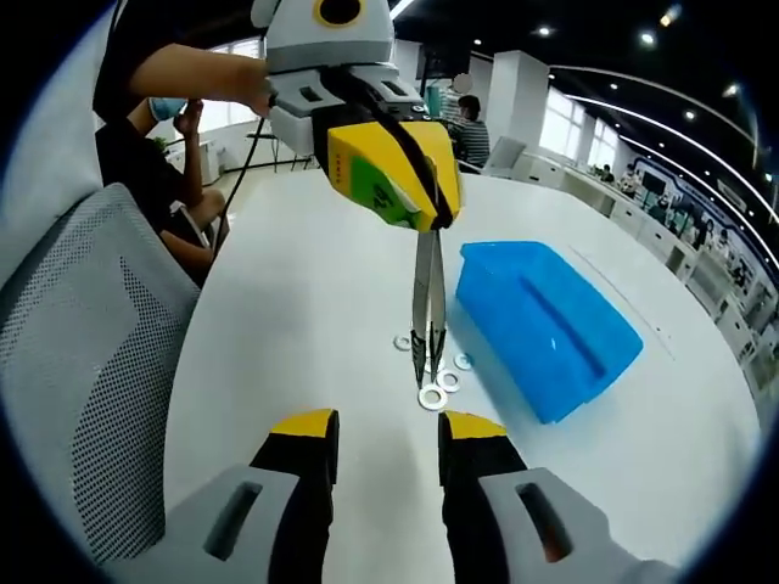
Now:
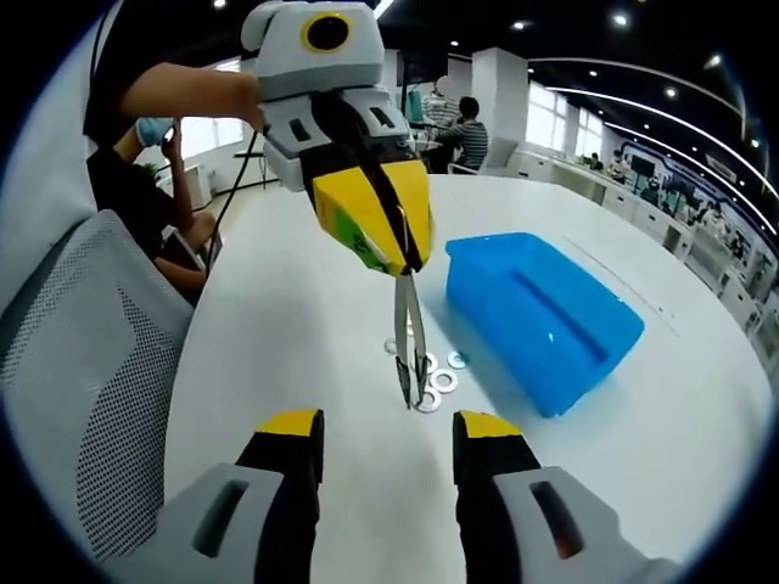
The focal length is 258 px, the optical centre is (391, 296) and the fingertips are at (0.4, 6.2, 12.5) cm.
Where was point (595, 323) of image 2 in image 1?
[596, 337]
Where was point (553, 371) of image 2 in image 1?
[553, 380]
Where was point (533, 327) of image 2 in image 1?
[537, 336]
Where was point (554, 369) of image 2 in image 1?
[554, 378]
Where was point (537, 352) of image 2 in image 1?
[539, 360]
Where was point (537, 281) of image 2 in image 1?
[544, 291]
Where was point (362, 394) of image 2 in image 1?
[366, 392]
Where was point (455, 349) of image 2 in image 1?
[462, 351]
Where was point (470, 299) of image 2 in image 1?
[479, 303]
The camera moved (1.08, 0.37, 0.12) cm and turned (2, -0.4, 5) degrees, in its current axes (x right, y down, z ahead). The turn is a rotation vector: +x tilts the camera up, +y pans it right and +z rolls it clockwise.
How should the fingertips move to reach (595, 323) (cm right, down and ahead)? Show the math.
In image 1: (596, 337)
Lens distortion: too large to triangulate
Depth: about 18.8 cm
Right of the camera: about 19.5 cm
Down from the camera: about 2.5 cm
Offset = (right, down, depth) - fingertips = (19.5, 2.5, 18.8) - (0.4, 6.2, 12.5) = (19.1, -3.7, 6.3) cm
Is that point where the fingertips would close? no
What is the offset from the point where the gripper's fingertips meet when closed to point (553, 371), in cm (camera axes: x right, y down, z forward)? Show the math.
In image 1: (553, 380)
Lens distortion: too large to triangulate
Depth: about 13.2 cm
Right of the camera: about 10.0 cm
Down from the camera: about 4.7 cm
Offset = (right, down, depth) - fingertips = (10.0, 4.7, 13.2) - (0.4, 6.2, 12.5) = (9.6, -1.5, 0.7) cm
Is that point where the fingertips would close? no
